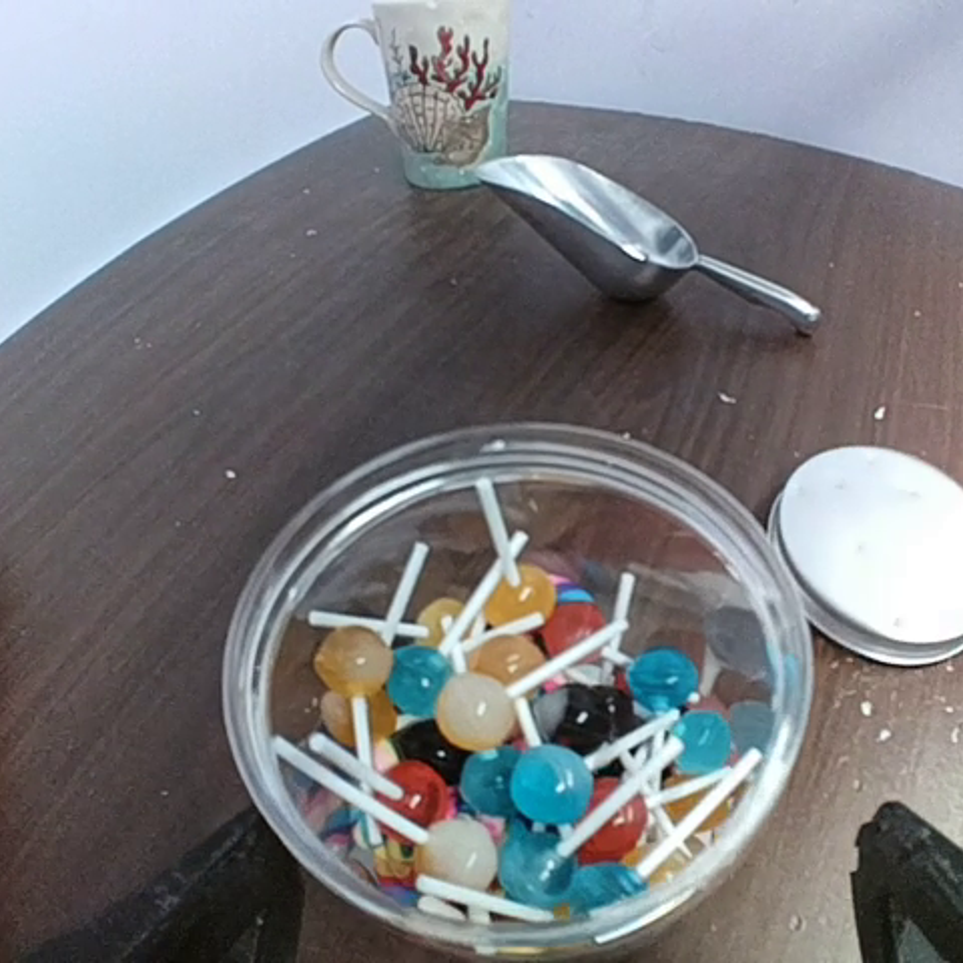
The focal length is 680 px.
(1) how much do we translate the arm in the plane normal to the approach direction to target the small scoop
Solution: Right: 19 millimeters, up: 74 millimeters.
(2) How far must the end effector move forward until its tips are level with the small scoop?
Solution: 251 millimeters.
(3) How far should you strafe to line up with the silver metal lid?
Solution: Right: 104 millimeters.
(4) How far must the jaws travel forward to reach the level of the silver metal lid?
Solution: 116 millimeters.
